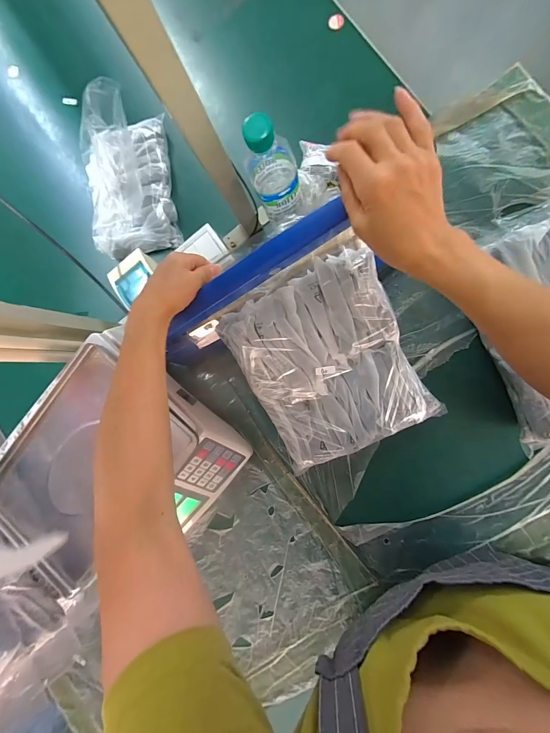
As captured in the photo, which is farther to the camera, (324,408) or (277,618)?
(277,618)

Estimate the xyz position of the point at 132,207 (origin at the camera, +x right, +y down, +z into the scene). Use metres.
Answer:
(-0.245, -0.275, 0.536)

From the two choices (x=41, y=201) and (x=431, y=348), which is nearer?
(x=431, y=348)

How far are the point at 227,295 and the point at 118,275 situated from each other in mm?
273

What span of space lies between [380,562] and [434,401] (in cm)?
25.7

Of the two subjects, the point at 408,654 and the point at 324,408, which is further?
the point at 324,408

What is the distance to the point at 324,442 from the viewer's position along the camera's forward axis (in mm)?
419

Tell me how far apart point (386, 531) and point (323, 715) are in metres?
0.291

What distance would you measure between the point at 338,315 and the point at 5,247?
96.5cm

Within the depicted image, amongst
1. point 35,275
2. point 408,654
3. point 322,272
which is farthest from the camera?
point 35,275

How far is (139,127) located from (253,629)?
34.32 inches

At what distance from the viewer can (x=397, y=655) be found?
198mm

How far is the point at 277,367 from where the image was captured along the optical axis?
0.388 meters

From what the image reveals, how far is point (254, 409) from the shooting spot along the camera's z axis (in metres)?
0.485

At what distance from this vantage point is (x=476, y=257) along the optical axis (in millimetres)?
248

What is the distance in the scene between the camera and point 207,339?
43.9 centimetres

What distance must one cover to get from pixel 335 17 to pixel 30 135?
672 mm

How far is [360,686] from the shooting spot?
8.26 inches

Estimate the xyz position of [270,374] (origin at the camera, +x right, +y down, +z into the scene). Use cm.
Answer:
(-0.5, 1.0, 39.5)

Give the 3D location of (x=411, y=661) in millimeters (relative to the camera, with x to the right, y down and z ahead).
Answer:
(84, 181, 186)

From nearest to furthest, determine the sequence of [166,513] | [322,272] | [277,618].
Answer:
[166,513], [322,272], [277,618]

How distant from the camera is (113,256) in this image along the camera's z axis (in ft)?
1.904

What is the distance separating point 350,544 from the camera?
0.467 metres
